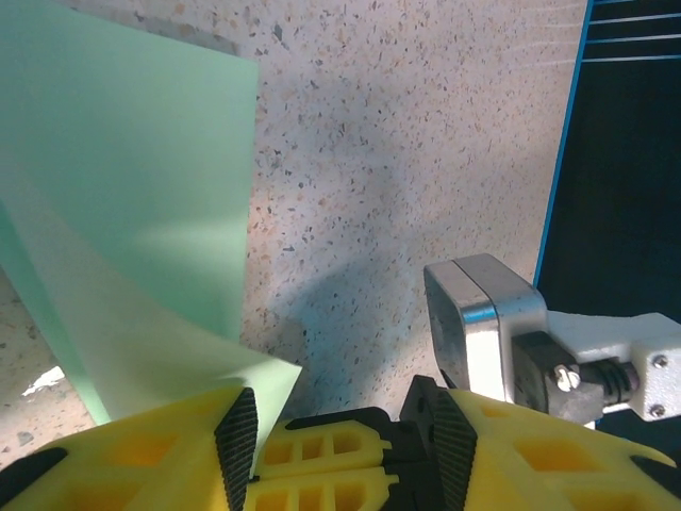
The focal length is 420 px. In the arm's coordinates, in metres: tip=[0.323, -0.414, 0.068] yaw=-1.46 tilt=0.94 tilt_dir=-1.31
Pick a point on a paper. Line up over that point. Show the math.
Paper: pixel (126, 122)
Spot straight below the gripper: (286, 376)
Gap right in the image ≈ -0.011 m
Gap up in the image ≈ 0.060 m
Image right, in the arm's axes = (cos(yaw), sin(yaw)) = (cos(-1.46), sin(-1.46)) = (0.111, -0.994)
Image up, in the arm's axes = (-sin(yaw), cos(yaw)) = (0.994, 0.111)
Move = gap right × image right + gap up × image up = -0.011 × (0.111, -0.994) + 0.060 × (0.994, 0.111) = (0.058, 0.018) m
Goal = tip + move = (0.323, -0.414) + (0.058, 0.018) = (0.381, -0.396) m
Length of the move = √(0.058² + 0.018²) = 0.061 m
Lined up before the move (within 0.02 m)? 0.061 ≥ 0.02, so no
